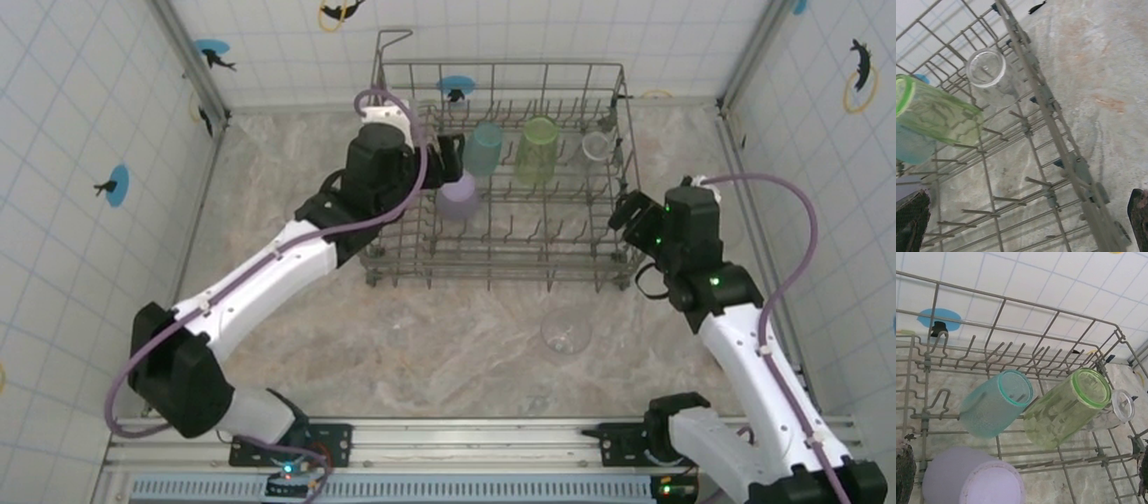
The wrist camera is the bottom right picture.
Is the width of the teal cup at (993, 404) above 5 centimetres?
Yes
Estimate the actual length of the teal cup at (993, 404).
11.7 centimetres
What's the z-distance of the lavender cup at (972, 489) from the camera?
19.5 centimetres
